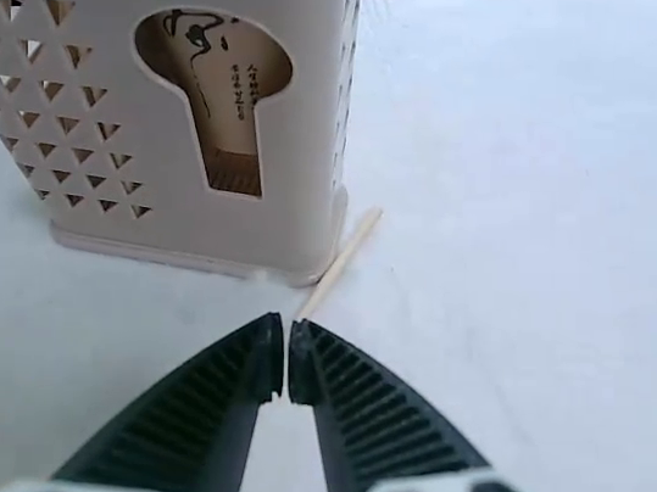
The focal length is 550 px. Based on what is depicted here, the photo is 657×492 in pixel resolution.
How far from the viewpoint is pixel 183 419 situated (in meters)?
0.096

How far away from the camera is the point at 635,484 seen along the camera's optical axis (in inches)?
8.13

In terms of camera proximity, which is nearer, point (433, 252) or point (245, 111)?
point (245, 111)

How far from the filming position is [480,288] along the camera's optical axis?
0.844 feet

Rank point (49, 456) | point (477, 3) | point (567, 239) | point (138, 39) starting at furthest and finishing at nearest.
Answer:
point (477, 3) → point (567, 239) → point (49, 456) → point (138, 39)

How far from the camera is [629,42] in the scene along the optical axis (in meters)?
0.378

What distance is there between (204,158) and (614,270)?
19.7 centimetres

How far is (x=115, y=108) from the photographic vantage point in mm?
185

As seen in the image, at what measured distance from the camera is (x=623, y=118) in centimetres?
33.1

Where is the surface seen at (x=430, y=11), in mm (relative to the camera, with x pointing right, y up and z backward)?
(73, 168, -399)

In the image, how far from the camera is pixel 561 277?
0.262m

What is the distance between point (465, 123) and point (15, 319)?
10.13 inches

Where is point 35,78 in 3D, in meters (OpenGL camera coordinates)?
(-0.096, 0.055, -0.181)

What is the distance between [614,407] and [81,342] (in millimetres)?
224

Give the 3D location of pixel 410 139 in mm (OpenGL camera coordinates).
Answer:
(47, 62, -318)

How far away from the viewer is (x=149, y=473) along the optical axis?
0.083 m

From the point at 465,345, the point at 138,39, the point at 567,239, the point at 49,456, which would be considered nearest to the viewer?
the point at 138,39

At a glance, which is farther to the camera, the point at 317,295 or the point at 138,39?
the point at 317,295

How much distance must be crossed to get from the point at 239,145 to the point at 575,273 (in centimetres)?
17.2

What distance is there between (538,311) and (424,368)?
0.061 metres

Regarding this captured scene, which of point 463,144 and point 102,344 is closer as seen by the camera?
point 102,344

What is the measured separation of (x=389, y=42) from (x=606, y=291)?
0.217 metres

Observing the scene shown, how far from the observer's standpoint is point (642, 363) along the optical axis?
23.6 cm
